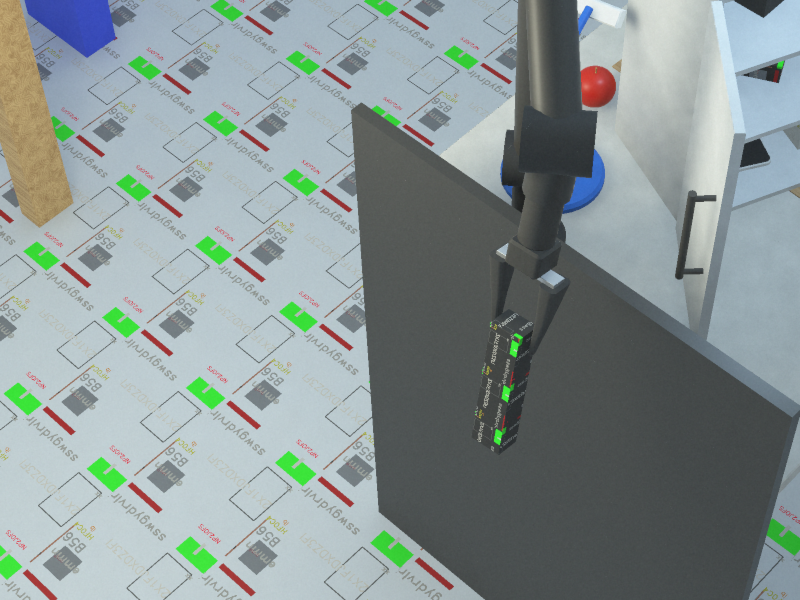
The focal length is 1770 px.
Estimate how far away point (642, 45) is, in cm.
244.3
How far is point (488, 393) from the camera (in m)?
2.222
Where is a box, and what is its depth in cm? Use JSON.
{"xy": [503, 382], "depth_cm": 219.4}
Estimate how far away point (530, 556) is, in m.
2.874
